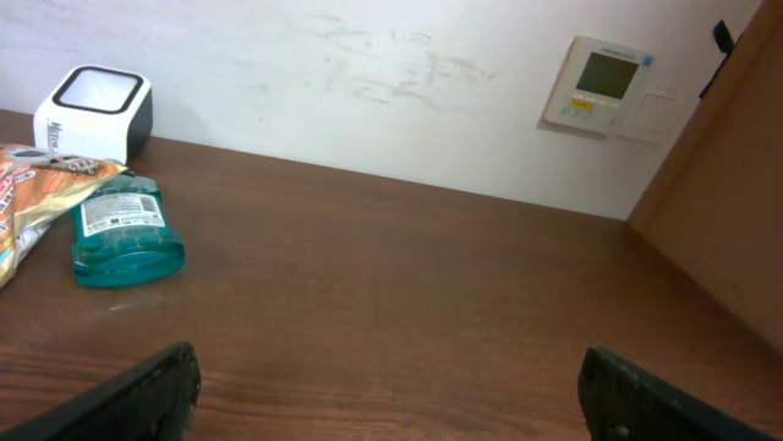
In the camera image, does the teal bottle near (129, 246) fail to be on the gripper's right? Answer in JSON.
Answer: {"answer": "yes"}
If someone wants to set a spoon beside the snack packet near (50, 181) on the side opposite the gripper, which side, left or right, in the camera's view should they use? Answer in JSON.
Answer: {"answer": "left"}
